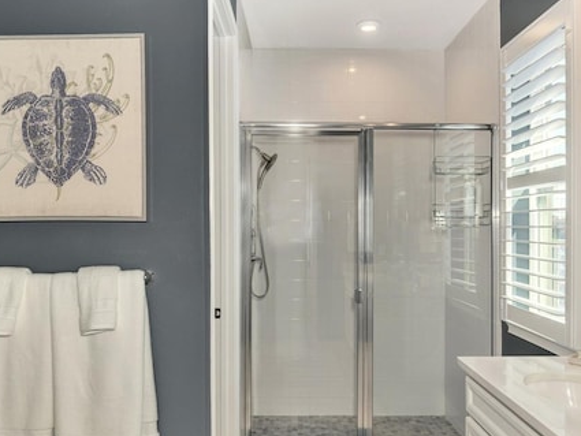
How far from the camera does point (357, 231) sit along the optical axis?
3.06m

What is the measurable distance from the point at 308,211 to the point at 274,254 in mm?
340

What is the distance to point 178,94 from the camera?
173cm

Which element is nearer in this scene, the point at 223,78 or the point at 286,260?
the point at 223,78

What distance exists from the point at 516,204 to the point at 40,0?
219cm

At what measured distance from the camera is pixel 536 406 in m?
1.37

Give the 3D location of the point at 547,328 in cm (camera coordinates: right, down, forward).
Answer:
(108, 47, 214)

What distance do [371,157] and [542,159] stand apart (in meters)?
1.02

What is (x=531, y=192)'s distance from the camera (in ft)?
7.69

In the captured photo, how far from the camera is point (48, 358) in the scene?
1.62 m

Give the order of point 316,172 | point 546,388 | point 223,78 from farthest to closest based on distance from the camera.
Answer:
1. point 316,172
2. point 223,78
3. point 546,388

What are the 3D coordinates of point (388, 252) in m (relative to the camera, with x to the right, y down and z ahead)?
(0.60, 0.21, 3.12)

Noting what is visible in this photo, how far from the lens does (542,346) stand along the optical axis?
7.27 ft

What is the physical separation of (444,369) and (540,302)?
114 centimetres

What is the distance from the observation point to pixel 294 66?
363 cm

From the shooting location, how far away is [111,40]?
1725 millimetres

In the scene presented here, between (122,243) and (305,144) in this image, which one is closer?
(122,243)

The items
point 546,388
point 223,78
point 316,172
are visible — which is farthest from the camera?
point 316,172

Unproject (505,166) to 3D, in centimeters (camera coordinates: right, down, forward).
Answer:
(110, -26, 264)

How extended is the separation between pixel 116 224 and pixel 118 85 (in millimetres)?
463

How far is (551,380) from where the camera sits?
1.65 m

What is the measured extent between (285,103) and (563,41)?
75.8 inches

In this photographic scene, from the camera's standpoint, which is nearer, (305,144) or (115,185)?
(115,185)
